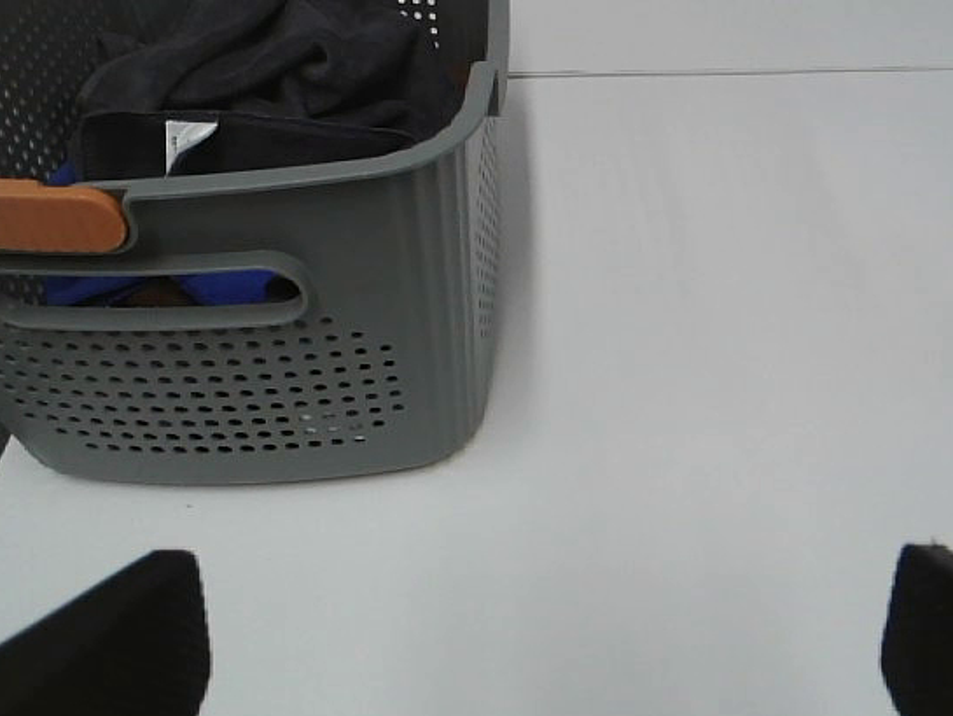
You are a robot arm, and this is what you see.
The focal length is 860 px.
Q: Measuring the orange handle at pixel (55, 217)'s sideways offset from the gripper along the camera's right-to-left axis, is it negative or positive?
A: positive
Q: Suppose the orange handle at pixel (55, 217) gets nudged to the right in the picture; would it end up more centred?
A: yes
